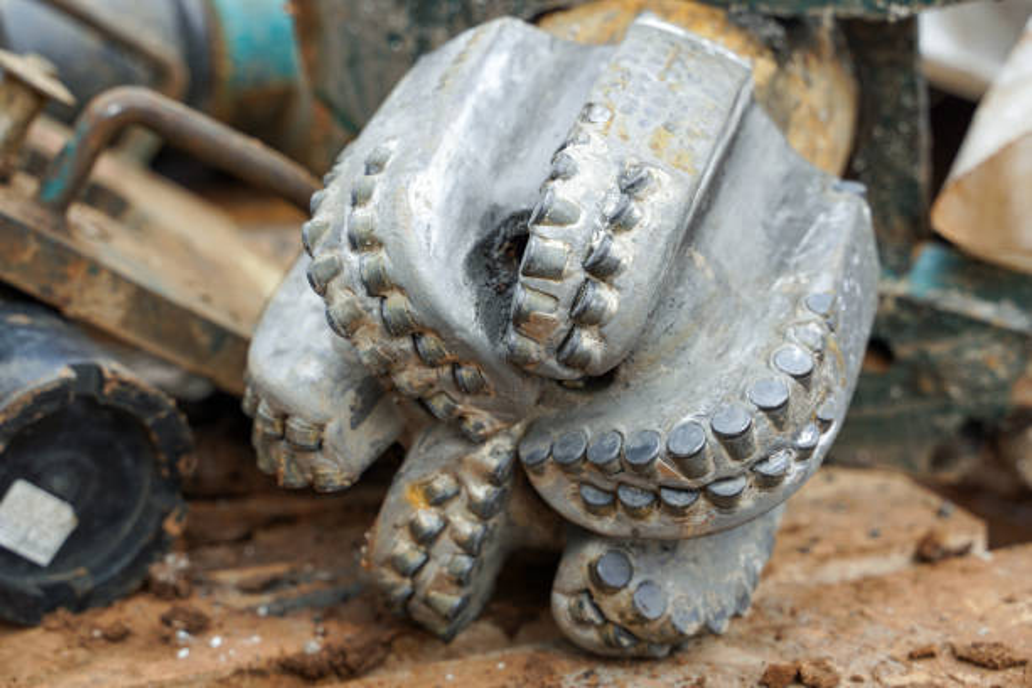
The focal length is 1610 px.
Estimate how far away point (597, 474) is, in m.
0.63
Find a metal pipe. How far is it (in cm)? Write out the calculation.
Position in the image: (174, 134)
Opposite edges: (69, 140), (316, 181)
Apparent span = √((316 - 69)² + (181 - 140)²) = 250 px
Actual span ≈ 12.0 cm
Depth = focal length · actual span / apparent span = 1610 · 12.0 / 250 = 77.3 cm
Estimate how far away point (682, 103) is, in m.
0.64
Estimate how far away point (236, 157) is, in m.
0.79
